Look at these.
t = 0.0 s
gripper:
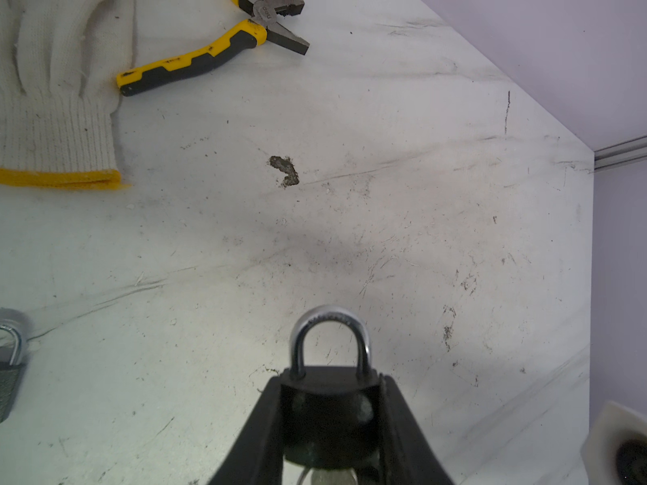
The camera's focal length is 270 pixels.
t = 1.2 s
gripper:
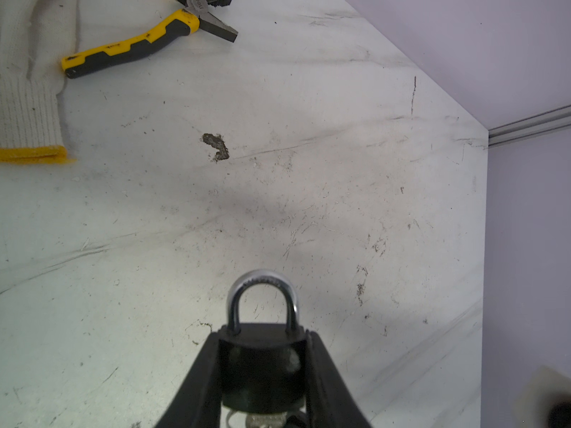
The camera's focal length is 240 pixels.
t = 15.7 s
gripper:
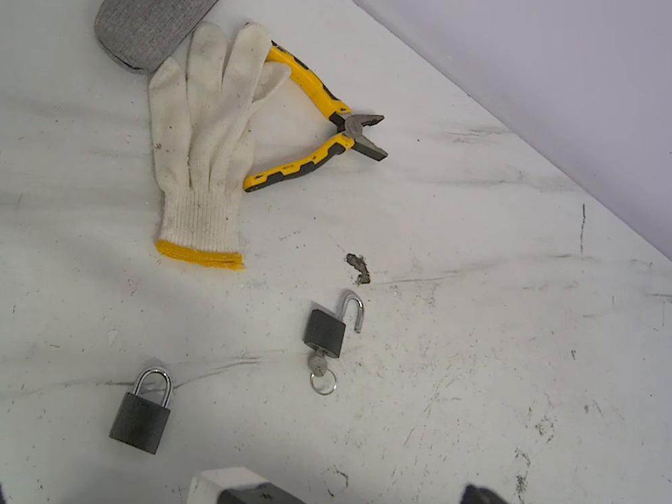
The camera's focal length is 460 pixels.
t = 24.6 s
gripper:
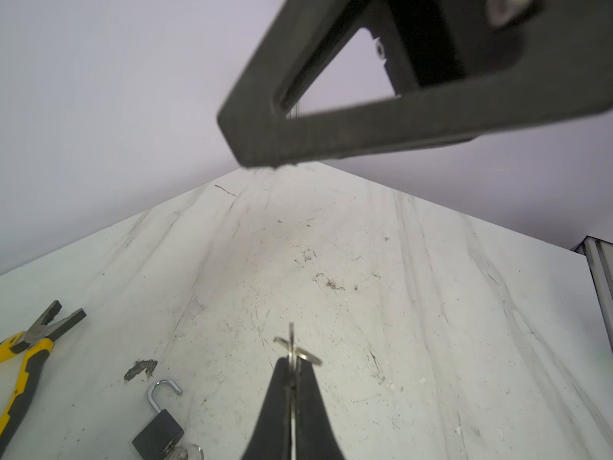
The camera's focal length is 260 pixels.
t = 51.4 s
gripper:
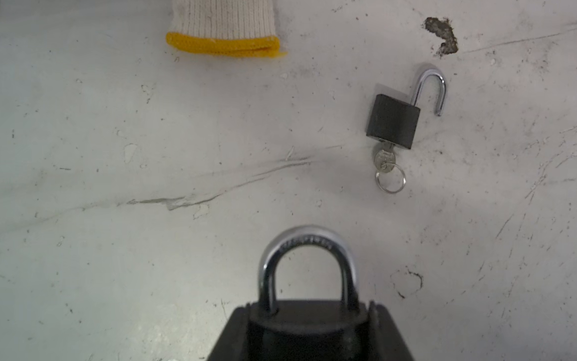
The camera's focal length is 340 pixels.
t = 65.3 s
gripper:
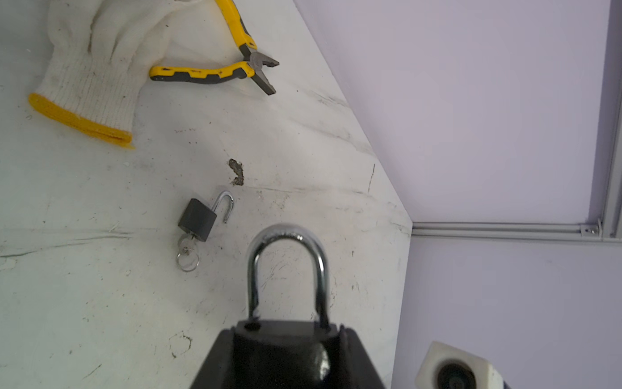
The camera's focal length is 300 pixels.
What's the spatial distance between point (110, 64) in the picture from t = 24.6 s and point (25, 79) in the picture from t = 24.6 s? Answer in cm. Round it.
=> roughly 11 centimetres
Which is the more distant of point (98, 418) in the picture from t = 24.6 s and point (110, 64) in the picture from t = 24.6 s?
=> point (110, 64) in the picture from t = 24.6 s
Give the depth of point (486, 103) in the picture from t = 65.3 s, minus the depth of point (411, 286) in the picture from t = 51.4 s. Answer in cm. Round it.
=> 28 centimetres
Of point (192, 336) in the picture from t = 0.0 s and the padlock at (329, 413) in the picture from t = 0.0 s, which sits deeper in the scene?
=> point (192, 336) in the picture from t = 0.0 s
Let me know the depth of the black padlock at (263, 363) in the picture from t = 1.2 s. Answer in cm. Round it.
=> roughly 8 centimetres
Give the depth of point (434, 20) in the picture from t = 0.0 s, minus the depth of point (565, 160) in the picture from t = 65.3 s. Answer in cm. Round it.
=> -23 centimetres
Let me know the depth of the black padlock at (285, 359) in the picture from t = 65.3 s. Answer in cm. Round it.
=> roughly 8 centimetres
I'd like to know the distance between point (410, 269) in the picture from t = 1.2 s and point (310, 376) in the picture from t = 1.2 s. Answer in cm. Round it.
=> roughly 37 centimetres
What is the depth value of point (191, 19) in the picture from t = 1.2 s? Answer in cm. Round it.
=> roughly 22 centimetres
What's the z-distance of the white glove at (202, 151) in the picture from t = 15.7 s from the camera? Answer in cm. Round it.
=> roughly 35 centimetres
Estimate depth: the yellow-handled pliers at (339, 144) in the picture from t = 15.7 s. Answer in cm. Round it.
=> roughly 43 centimetres
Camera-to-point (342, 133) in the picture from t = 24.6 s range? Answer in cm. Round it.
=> roughly 6 centimetres
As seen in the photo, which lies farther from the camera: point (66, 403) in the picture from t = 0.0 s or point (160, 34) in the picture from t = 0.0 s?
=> point (160, 34) in the picture from t = 0.0 s
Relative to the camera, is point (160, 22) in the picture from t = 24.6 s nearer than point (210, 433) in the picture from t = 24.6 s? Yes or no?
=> no
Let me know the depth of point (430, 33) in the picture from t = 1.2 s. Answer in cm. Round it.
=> roughly 41 centimetres
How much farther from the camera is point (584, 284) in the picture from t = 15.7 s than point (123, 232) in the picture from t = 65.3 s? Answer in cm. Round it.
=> 40 centimetres
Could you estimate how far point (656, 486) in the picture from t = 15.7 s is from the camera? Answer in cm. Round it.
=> roughly 62 centimetres
